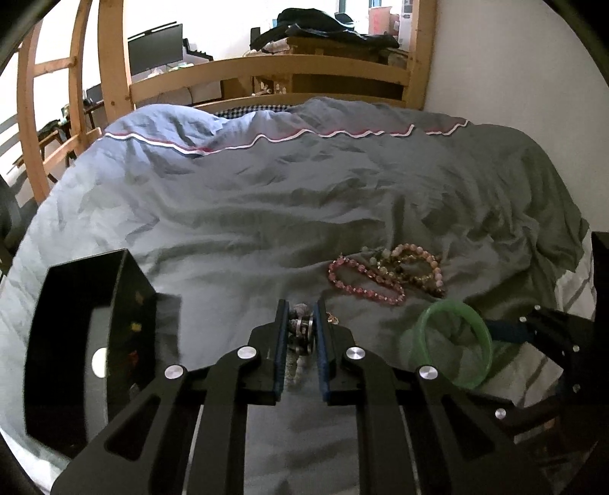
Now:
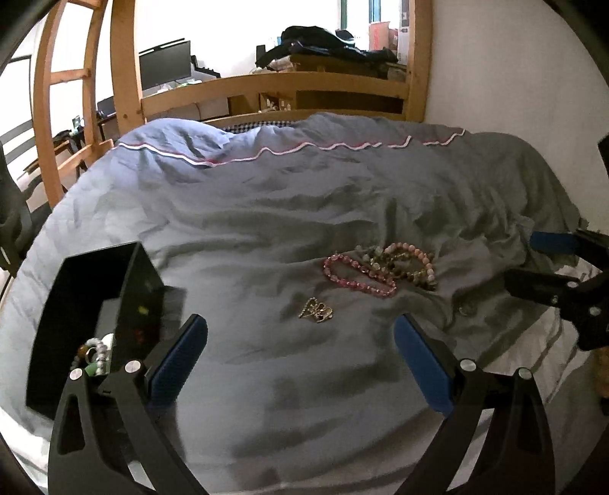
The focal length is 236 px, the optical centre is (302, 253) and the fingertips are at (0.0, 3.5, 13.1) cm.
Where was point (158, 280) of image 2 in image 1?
[150, 287]
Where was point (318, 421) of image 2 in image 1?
[332, 441]
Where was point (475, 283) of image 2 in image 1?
[483, 290]
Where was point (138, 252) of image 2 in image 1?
[126, 261]
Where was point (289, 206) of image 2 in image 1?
[289, 201]
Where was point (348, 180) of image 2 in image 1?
[351, 173]
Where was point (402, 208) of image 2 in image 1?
[410, 206]
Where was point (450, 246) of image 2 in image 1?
[458, 247]
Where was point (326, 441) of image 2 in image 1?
[340, 460]
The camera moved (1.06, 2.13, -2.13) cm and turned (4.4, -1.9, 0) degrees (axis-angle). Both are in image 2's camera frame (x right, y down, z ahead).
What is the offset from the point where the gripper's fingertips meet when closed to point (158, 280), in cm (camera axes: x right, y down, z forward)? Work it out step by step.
Same point in image 1: (150, 287)
Lens distortion: too large to triangulate
Estimated depth ≈ 20.9 cm
Right of the camera ≈ -14.8 cm
Down from the camera ≈ 2.7 cm
Offset = (right, down, depth) - fingertips = (-14.8, 2.7, 20.9) - (0.0, 3.5, 13.1) = (-14.8, -0.8, 7.8) cm
Between the fingers? no
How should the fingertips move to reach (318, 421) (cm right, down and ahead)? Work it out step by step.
Same point in image 1: (332, 441)
Lens distortion: too large to triangulate
Estimated depth ≈ 13.4 cm
Right of the camera ≈ 1.1 cm
Down from the camera ≈ 11.7 cm
Offset = (right, down, depth) - fingertips = (1.1, 11.7, 13.4) - (0.0, 3.5, 13.1) = (1.1, 8.2, 0.3) cm
Between the fingers? no
